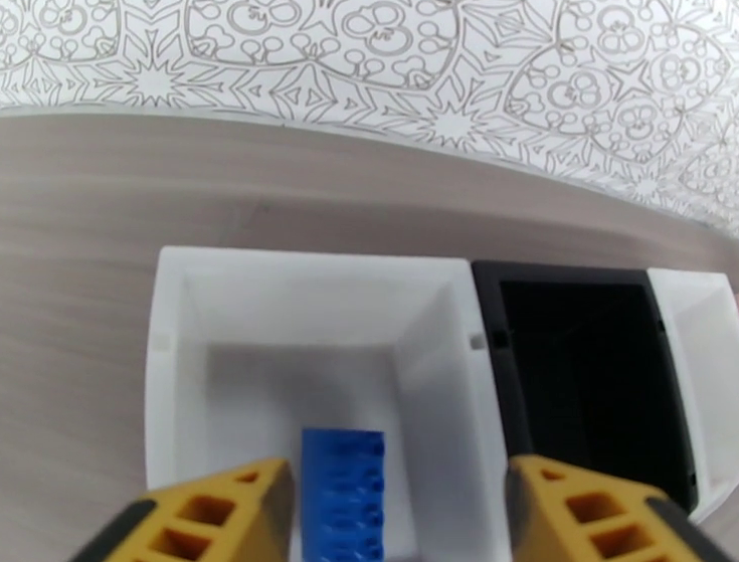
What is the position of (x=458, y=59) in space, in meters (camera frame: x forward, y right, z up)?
(0.263, 0.062, 0.157)

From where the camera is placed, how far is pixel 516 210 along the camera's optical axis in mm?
302

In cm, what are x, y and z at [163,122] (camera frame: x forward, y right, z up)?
(25.7, -14.9, 11.2)

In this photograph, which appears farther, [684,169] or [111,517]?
[684,169]

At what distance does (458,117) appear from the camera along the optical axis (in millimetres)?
313

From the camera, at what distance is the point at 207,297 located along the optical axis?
0.156 m

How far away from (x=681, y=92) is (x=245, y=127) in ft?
1.197

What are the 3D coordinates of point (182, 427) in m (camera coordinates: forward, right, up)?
(0.125, -0.064, -0.050)

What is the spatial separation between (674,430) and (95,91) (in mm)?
459

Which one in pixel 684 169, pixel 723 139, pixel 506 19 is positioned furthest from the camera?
pixel 684 169

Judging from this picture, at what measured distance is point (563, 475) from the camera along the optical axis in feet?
0.241

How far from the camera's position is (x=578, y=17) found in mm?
218

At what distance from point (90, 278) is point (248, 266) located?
0.128m

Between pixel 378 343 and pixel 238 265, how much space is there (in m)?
0.097

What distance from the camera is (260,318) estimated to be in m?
0.178

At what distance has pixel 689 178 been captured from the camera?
1.168 feet

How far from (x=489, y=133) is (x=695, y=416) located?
10.54 inches

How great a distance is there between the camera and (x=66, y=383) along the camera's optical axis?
0.554 feet

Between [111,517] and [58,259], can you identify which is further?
[58,259]

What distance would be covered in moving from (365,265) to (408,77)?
0.625 ft

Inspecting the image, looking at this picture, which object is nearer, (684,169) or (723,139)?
(723,139)

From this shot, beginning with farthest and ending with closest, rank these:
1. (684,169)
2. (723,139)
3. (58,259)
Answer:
1. (684,169)
2. (723,139)
3. (58,259)

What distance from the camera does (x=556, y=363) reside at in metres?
0.245
